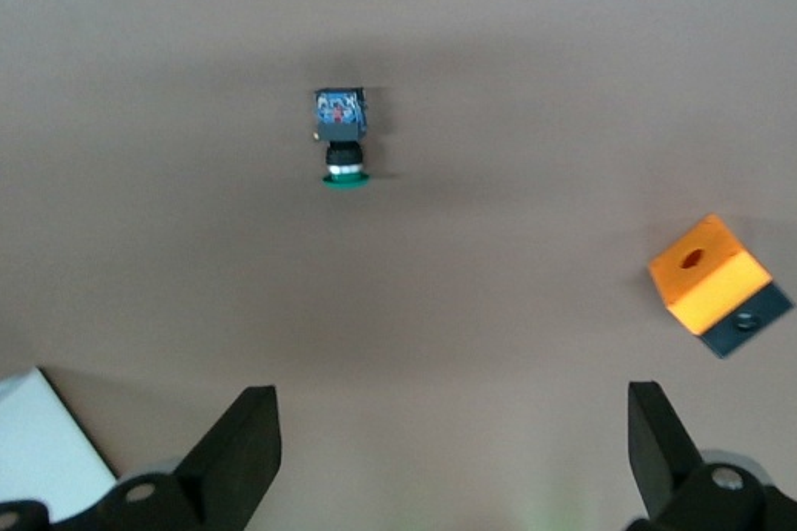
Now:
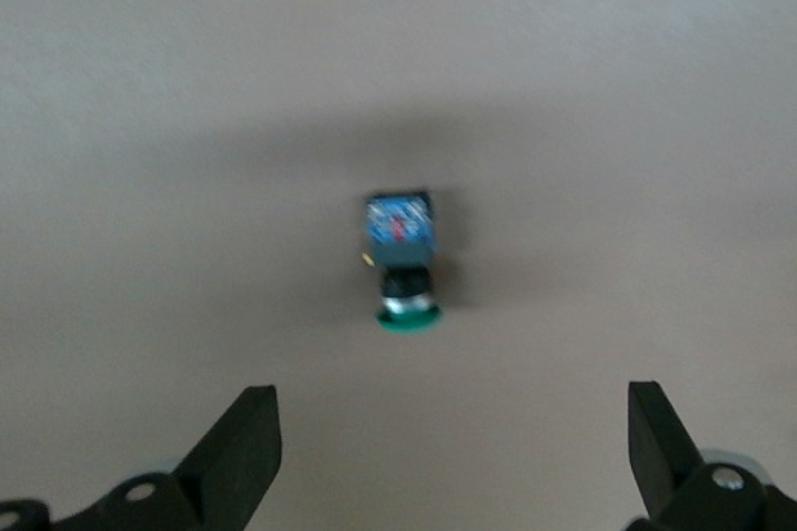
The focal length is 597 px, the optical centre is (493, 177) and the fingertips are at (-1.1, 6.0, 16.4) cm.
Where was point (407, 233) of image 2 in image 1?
[343, 116]
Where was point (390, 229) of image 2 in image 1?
[331, 113]
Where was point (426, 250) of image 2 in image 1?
[357, 130]
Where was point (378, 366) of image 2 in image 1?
[322, 215]
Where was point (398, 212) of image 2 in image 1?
[338, 102]
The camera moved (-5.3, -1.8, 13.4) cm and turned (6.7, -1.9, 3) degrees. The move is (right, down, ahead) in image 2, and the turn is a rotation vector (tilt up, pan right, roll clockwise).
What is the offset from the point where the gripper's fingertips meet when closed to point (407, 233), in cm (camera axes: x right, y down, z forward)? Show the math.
Same point in image 1: (343, 116)
Lens distortion: small
Corrected for the turn = (343, 116) rotated by (-6.7, 1.9, -3) degrees = (363, 194)
Shift in x = 363 − 407 = -44 px
Pixels from centre = 363 − 493 = -130 px
Depth = (focal length × move right − pixels from centre × move ahead) / shift = (597 × (-5.3) − (-130) × 13.4) / (-44) = (-3164.1 − (-1742)) / (-44) = -1422.1 / (-44) = 32.3 cm
Right of the camera = (x − centre x) × depth / focal length = (407 − 493) × 32.3 / 597 = -4.7 cm
Down from the camera = (y − centre y) × depth / focal length = (233 − 177) × 32.3 / 597 = 3.0 cm
From the fingertips = (right, down, depth) − fingertips = (-4.7, 3.0, 32.3) − (-1.1, 6.0, 16.4) = (-3.6, -3.0, 15.9) cm
Between the fingers? no
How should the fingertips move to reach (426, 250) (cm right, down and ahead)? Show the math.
Same point in image 1: (357, 130)
Lens distortion: small
Corrected for the turn = (357, 130) rotated by (-6.7, 1.9, -3) degrees = (377, 207)
Shift in x = 377 − 426 = -49 px
Pixels from centre = 377 − 493 = -116 px
Depth = (focal length × move right − pixels from centre × move ahead) / shift = (597 × (-5.3) − (-116) × 13.4) / (-49) = (-3164.1 − (-1554.4)) / (-49) = -1609.7 / (-49) = 32.9 cm
Right of the camera = (x − centre x) × depth / focal length = (426 − 493) × 32.9 / 597 = -3.7 cm
Down from the camera = (y − centre y) × depth / focal length = (250 − 177) × 32.9 / 597 = 4.0 cm
From the fingertips = (right, down, depth) − fingertips = (-3.7, 4.0, 32.9) − (-1.1, 6.0, 16.4) = (-2.6, -2.0, 16.5) cm
Between the fingers? no
